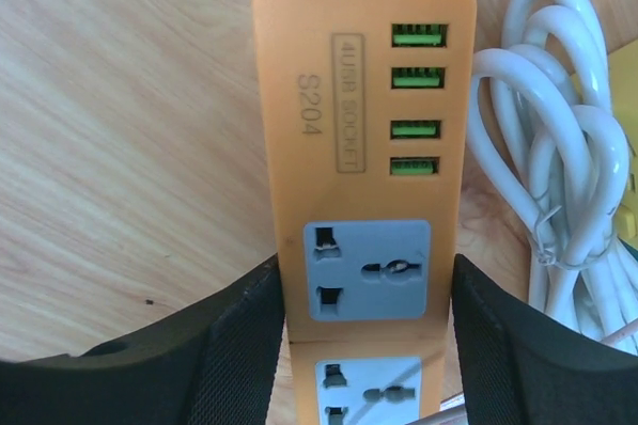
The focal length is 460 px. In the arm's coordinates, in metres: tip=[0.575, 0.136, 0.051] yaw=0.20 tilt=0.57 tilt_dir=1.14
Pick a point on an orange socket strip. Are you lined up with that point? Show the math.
Orange socket strip: at (364, 21)
Going straight down, the gripper lands at: (369, 260)
Error right in the image ~ -0.008 m
Error up in the image ~ 0.073 m
Image right, in the arm's axes = (cos(yaw), sin(yaw)) = (cos(0.20), sin(0.20)) = (0.980, 0.199)
Image up, in the arm's axes = (-sin(yaw), cos(yaw)) = (-0.199, 0.980)
Move = error right * image right + error up * image up = -0.008 * (0.980, 0.199) + 0.073 * (-0.199, 0.980) = (-0.022, 0.070) m
Goal = tip + move = (0.575, 0.136) + (-0.022, 0.070) = (0.553, 0.206) m
Length of the move = sqrt((-0.022)**2 + 0.070**2) = 0.073 m
Lined up (within 0.02 m)? 0.073 >= 0.02, so no
